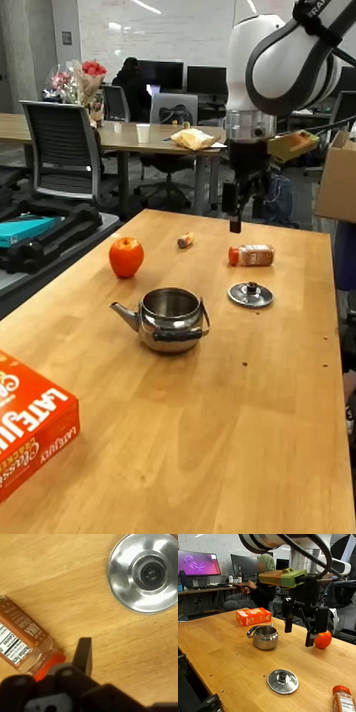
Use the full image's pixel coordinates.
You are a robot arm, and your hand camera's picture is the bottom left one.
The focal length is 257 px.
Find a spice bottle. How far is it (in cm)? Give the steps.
Position in the image: (9, 632)
Endpoints: (1, 657), (33, 620)
Size in pixels = √((33 - 1)² + (657 - 620)²) = 49 px
Actual size ≈ 5.5 cm
Depth = focal length · actual size / size in pixels = 257 · 5.5 / 49 = 28.8 cm
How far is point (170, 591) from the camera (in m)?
0.28
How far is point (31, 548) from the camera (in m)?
0.29
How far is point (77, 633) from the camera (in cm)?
32.2
